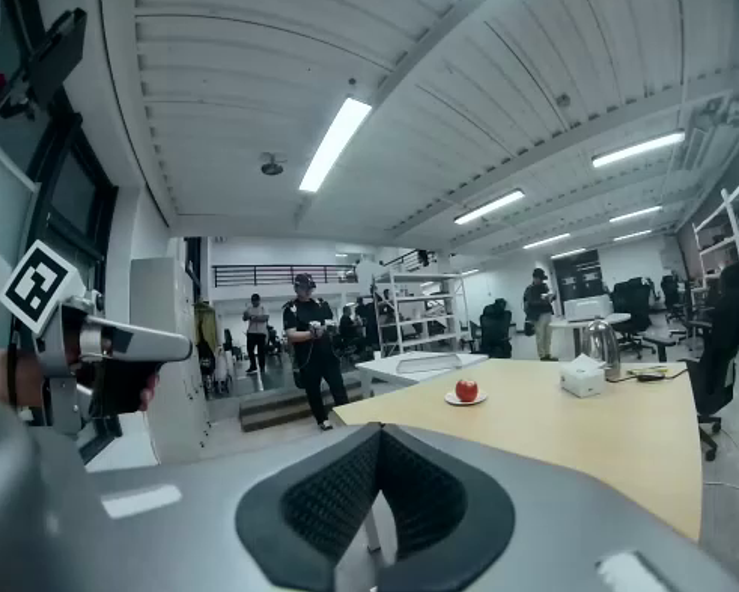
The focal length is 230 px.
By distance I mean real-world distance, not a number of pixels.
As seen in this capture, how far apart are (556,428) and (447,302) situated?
4.633m

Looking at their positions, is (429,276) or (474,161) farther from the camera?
(429,276)

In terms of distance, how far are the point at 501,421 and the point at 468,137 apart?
267.8 centimetres

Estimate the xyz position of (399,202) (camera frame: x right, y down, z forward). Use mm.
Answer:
(460, -1473, 3444)

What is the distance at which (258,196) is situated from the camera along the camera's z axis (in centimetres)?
275.8

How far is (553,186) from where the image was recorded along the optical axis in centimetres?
288.5

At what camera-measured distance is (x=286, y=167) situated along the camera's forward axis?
7.629 feet

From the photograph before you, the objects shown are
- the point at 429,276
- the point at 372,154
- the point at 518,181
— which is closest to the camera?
the point at 372,154

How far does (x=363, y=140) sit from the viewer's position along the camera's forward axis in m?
2.094

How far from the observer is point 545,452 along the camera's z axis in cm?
32.9

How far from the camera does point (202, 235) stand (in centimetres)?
285.6

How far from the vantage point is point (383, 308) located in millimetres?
4274

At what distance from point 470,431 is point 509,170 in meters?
3.105

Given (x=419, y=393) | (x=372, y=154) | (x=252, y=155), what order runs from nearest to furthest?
(x=419, y=393) < (x=252, y=155) < (x=372, y=154)

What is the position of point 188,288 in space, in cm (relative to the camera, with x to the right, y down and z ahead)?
(-197.9, -10.9, 215.8)

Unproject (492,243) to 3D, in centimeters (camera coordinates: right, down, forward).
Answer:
(300.9, -133.5, 509.7)

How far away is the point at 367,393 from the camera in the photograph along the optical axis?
169.8cm

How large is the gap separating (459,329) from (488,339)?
1879mm

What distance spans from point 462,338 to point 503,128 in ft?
13.221

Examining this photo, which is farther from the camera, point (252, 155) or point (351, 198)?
point (351, 198)

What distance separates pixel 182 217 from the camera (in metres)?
2.683

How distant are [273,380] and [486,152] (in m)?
4.531

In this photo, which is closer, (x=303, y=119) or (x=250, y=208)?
(x=303, y=119)
